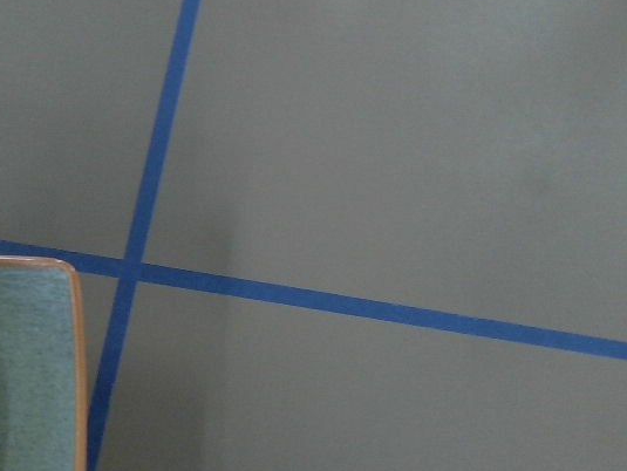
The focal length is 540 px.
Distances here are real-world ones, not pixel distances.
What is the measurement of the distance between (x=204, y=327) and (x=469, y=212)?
0.163 meters

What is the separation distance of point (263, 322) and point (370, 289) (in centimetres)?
6.2

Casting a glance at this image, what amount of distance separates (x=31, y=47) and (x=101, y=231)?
0.374 ft

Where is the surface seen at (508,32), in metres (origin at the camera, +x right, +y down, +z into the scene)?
(0.119, -0.124, 0.341)

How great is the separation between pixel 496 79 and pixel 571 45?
5.5cm

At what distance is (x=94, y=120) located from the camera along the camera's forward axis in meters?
0.301

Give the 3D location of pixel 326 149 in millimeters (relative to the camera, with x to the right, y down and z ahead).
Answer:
(7, -49, 314)

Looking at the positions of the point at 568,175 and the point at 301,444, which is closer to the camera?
the point at 301,444

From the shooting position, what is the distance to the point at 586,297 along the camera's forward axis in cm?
31.8

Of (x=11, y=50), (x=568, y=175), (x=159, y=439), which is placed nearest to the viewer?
(x=159, y=439)

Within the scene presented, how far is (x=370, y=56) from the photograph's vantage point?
0.328 metres

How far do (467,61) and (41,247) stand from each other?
0.267 metres

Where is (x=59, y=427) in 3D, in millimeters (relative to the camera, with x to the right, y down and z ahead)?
(-105, 79, 219)

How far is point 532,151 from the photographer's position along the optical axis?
1.081 ft

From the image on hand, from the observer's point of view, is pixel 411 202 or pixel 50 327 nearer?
pixel 50 327

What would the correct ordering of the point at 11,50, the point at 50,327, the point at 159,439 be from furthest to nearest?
1. the point at 11,50
2. the point at 159,439
3. the point at 50,327

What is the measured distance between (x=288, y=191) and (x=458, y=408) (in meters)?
0.151

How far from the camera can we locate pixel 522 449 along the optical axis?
0.976 ft

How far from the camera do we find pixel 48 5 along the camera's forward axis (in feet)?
1.014

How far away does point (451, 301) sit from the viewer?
1.008 feet

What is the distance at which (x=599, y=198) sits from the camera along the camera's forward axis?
0.329m

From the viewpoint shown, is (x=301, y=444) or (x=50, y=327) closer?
(x=50, y=327)

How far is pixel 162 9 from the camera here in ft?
1.040
